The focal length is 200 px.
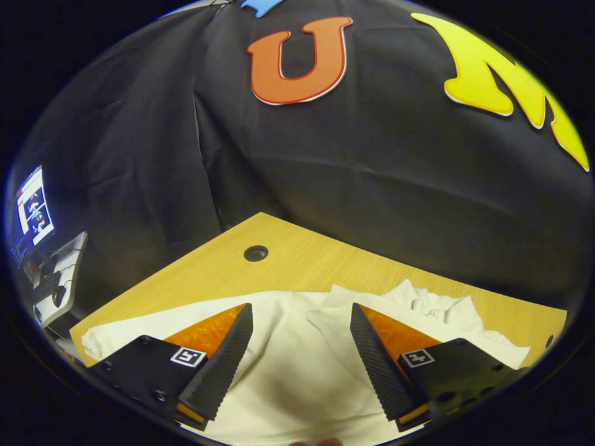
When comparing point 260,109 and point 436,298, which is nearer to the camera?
point 436,298

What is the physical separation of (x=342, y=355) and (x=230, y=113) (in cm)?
70.2

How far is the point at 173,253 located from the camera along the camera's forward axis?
0.733 m

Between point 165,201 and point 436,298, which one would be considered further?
point 165,201

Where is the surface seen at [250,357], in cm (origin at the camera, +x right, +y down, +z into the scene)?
(-6.4, 20.3, 20.3)

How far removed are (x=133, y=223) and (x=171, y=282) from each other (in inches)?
19.36

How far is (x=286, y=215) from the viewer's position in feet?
1.814

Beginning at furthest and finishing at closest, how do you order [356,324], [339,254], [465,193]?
[339,254] → [465,193] → [356,324]

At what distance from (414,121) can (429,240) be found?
0.807ft

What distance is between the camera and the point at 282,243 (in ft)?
1.525

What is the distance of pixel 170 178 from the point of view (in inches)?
23.81

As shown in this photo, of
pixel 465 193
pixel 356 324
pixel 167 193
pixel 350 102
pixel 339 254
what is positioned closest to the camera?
pixel 356 324

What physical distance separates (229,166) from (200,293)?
0.468 m

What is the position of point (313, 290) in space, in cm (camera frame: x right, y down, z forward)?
(2.8, 13.6, 33.2)

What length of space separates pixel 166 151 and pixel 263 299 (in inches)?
25.59

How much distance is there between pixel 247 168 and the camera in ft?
1.846

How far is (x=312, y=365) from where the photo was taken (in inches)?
7.88

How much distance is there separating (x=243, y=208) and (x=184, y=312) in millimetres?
462

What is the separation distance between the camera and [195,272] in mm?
387

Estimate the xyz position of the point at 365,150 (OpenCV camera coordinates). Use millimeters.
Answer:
(124, -151, 329)

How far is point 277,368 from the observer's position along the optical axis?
198mm

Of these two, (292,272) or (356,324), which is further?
(292,272)

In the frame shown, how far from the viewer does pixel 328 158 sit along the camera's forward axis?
15.22 inches
